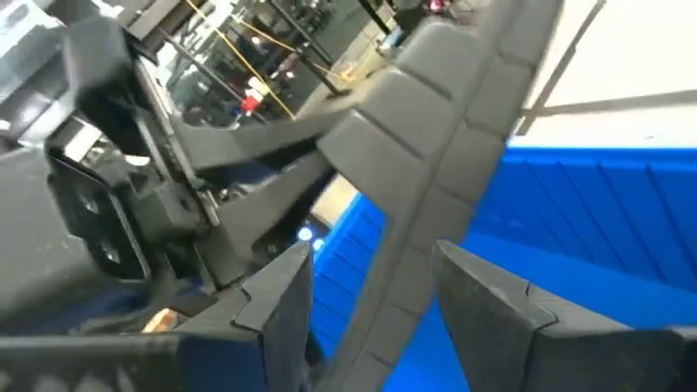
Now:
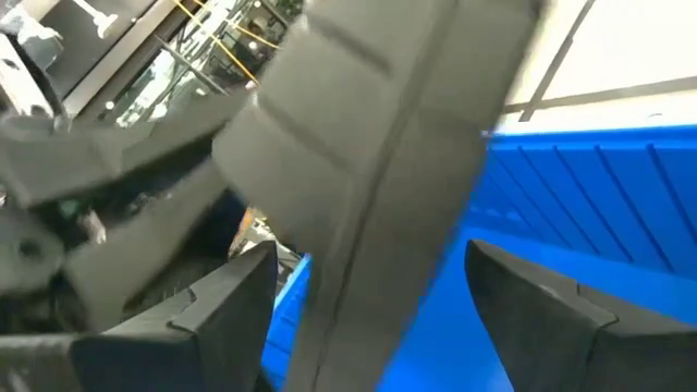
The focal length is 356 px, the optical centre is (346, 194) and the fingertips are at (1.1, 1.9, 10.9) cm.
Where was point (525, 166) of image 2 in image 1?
[530, 177]
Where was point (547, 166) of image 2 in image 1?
[550, 178]
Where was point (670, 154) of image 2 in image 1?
[664, 174]
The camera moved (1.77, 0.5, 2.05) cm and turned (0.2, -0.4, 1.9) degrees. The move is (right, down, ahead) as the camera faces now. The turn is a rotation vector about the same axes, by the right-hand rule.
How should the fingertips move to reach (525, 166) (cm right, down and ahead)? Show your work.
In image 1: (530, 177)
Lens distortion: small
Corrected for the turn = (530, 177) rotated by (-0.2, 0.4, -1.9) degrees = (532, 172)
Disparity in x = 532 − 525 = 7 px, too small to triangulate
Estimated depth ≈ 32.5 cm
Right of the camera = (x − centre x) × depth / focal length = (525 − 346) × 32.5 / 356 = 16.3 cm
Down from the camera = (y − centre y) × depth / focal length = (166 − 194) × 32.5 / 356 = -2.6 cm
From the fingertips = (right, down, depth) − fingertips = (16.3, -2.6, 32.5) − (1.1, 1.9, 10.9) = (15.2, -4.5, 21.6) cm
Would closing now pinch that exact spot? no
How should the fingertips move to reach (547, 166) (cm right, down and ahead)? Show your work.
In image 1: (550, 178)
Lens distortion: small
Corrected for the turn = (550, 178) rotated by (-0.2, 0.4, -1.9) degrees = (553, 172)
Disparity in x = 553 − 547 = 6 px, too small to triangulate
Estimated depth ≈ 30.6 cm
Right of the camera ≈ 17.4 cm
Down from the camera ≈ -2.5 cm
From the fingertips = (right, down, depth) − fingertips = (17.4, -2.5, 30.6) − (1.1, 1.9, 10.9) = (16.3, -4.4, 19.7) cm
Would closing now pinch that exact spot? no
